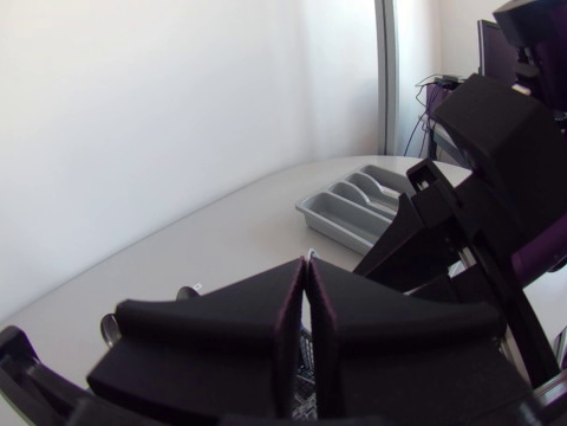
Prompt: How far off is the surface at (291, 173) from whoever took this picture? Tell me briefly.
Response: Looks like 864 millimetres.

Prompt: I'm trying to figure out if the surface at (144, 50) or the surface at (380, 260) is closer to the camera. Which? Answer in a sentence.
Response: It looks like the surface at (380, 260) is nearer.

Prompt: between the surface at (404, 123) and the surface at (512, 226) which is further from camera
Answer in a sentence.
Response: The surface at (404, 123) sits farther back.

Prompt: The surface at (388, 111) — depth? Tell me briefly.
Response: Around 827 millimetres.

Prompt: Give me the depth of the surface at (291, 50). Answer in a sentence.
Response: It's about 758 millimetres away.

